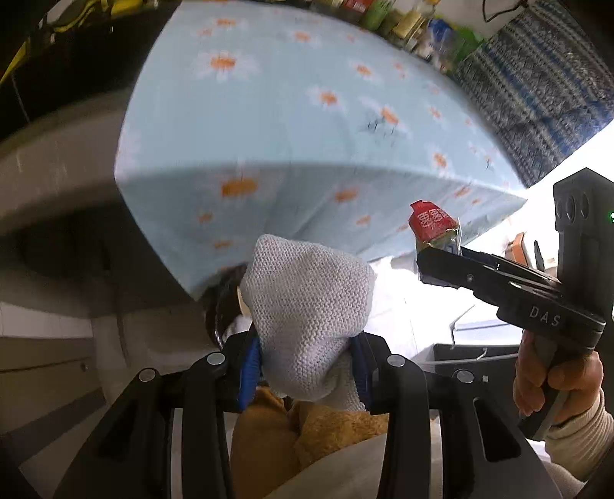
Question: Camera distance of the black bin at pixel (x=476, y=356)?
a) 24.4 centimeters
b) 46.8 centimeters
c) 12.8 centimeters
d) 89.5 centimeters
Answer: d)

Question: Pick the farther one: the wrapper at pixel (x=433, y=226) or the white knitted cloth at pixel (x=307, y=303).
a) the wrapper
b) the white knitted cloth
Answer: a)

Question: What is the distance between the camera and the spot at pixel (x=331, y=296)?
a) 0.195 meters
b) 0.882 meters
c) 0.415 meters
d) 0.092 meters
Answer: d)

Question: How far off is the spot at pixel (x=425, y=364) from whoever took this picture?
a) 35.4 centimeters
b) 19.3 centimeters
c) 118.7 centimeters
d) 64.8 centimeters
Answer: c)

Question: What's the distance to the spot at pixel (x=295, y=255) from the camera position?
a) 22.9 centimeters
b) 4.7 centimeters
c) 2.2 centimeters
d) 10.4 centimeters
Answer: d)

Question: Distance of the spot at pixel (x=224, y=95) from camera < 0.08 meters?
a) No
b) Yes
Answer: a)

